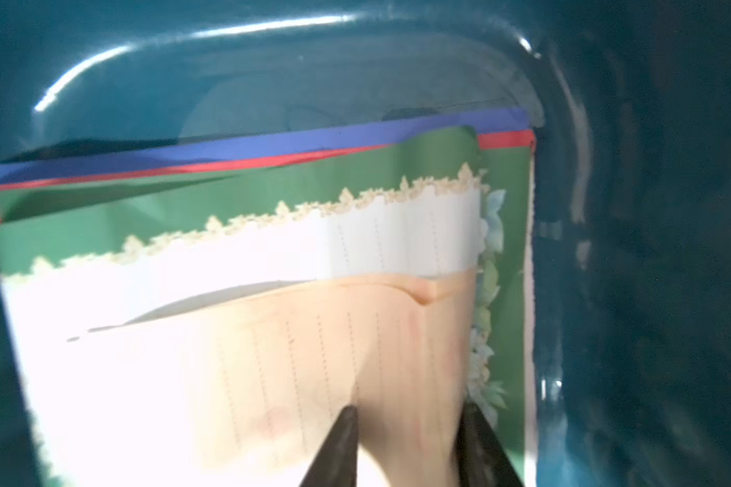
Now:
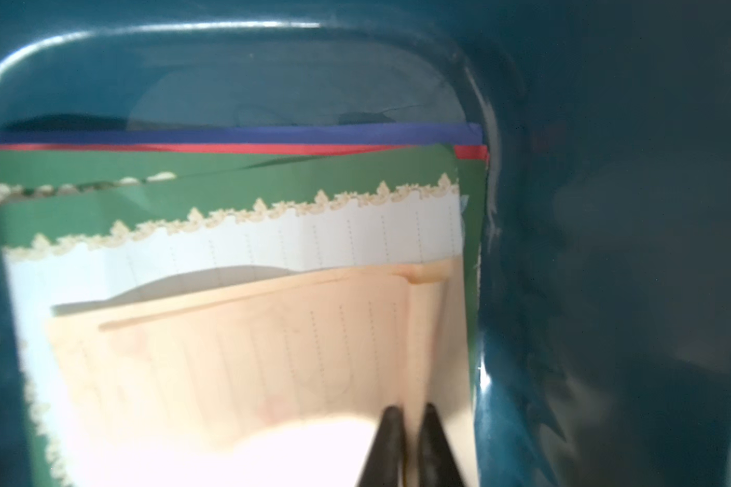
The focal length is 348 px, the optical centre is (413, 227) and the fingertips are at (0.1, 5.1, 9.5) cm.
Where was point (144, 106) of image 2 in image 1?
[195, 118]
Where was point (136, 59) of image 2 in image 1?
[186, 70]
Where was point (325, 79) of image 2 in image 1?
[381, 78]
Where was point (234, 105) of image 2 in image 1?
[285, 111]
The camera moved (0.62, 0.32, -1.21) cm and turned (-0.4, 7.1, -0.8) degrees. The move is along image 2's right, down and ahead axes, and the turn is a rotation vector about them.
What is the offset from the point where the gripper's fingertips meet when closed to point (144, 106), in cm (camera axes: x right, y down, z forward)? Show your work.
In image 1: (195, 118)
Lens distortion: small
Corrected for the turn = (195, 118) rotated by (0.4, -7.1, 0.8) degrees = (131, 101)
Parallax in x = 131 - 144 = -13 px
Pixels from centre = 131 - 413 = -282 px
Depth = (focal length · move right - pixels from centre · move ahead) / parallax = (348 · 0.62 - (-282) · (-1.21)) / (-13) = (215.76 - 341.22) / (-13) = -125.46 / (-13) = 9.7 cm
Right of the camera ≈ -7.5 cm
Down from the camera ≈ -3.1 cm
Offset = (right, down, depth) - fingertips = (-7.5, -3.1, 9.7) - (0.1, 5.1, 9.5) = (-7.6, -8.2, 0.2) cm
Between the fingers? no
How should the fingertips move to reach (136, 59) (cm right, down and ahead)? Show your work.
In image 1: (186, 70)
Lens distortion: small
Corrected for the turn = (186, 70) rotated by (0.4, -7.1, 0.8) degrees = (120, 48)
Parallax in x = 120 - 136 = -16 px
Pixels from centre = 120 - 413 = -293 px
Depth = (focal length · move right - pixels from centre · move ahead) / parallax = (348 · 0.62 - (-293) · (-1.21)) / (-16) = (215.76 - 354.53) / (-16) = -138.77 / (-16) = 8.7 cm
Right of the camera ≈ -6.9 cm
Down from the camera ≈ -3.9 cm
Offset = (right, down, depth) - fingertips = (-6.9, -3.9, 8.7) - (0.1, 5.1, 9.5) = (-7.0, -9.0, -0.8) cm
Between the fingers? no
